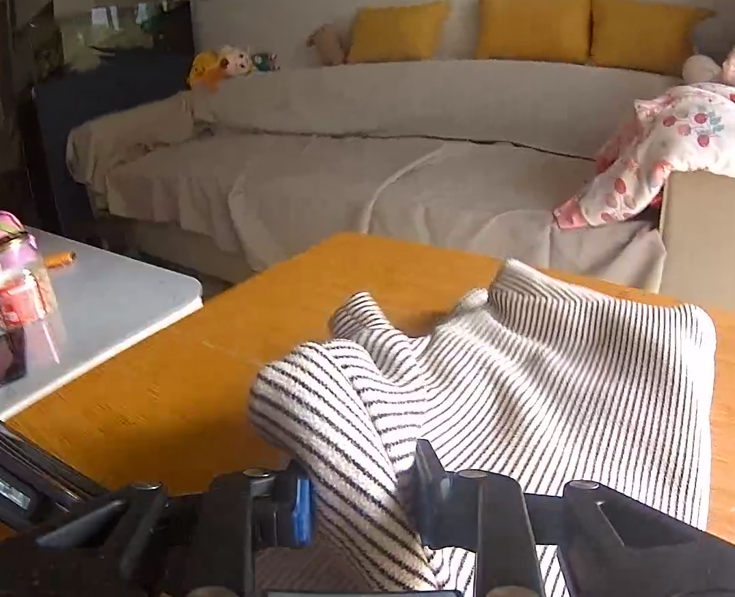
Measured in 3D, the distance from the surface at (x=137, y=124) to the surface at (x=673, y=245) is 2.194m.
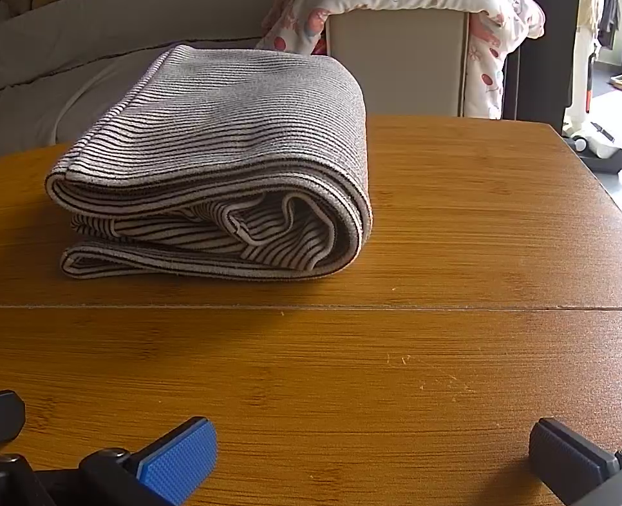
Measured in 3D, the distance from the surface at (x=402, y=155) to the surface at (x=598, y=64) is 3.821m.
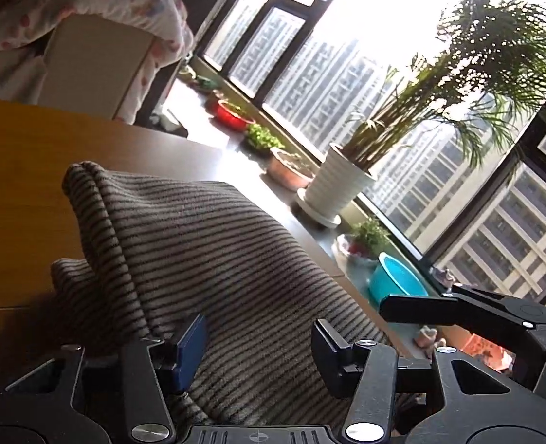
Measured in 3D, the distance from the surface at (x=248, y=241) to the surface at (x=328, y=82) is 2.797m.
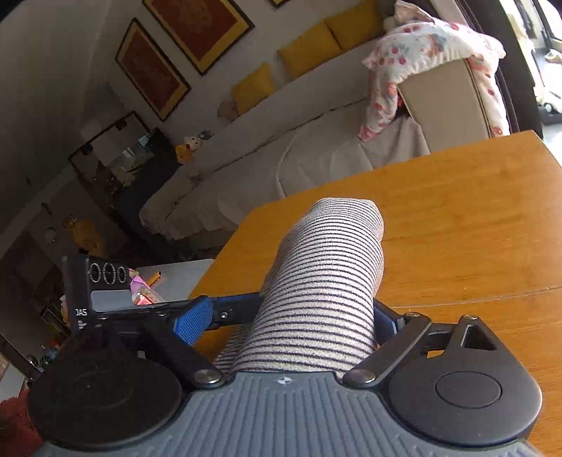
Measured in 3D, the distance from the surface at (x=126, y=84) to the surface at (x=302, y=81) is 2.279m.
